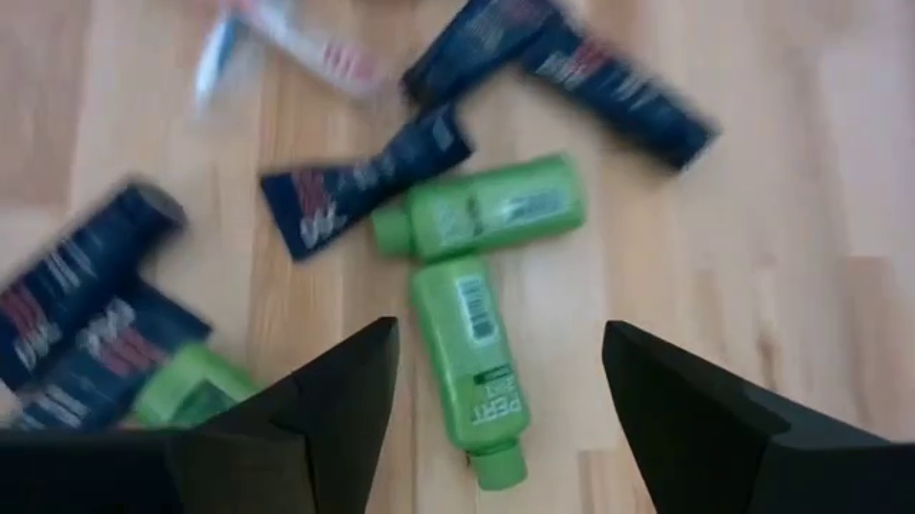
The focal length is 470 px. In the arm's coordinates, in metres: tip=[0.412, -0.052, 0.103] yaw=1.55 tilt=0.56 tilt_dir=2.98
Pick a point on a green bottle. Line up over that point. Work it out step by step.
Green bottle: pixel (483, 404)
Spot straight below the gripper: (465, 343)
Offset right in the picture ≈ 0.008 m
Offset up in the picture ≈ -0.026 m
Picture right, in the arm's axes = (cos(yaw), sin(yaw)) = (cos(1.55), sin(1.55)) = (0.021, 1.000)
Picture up, in the arm's axes = (-sin(yaw), cos(yaw)) = (-1.000, 0.021)
Move = offset right · picture right + offset up · picture up = 0.008 · (0.021, 1.000) + (-0.026) · (-1.000, 0.021) = (0.026, 0.007) m
Target = tip + move = (0.412, -0.052) + (0.026, 0.007) = (0.438, -0.045) m
Length of the move = √(0.026² + 0.007²) = 0.027 m
Lined up before moving (within 0.02 m)? 0.027 ≥ 0.02, so no
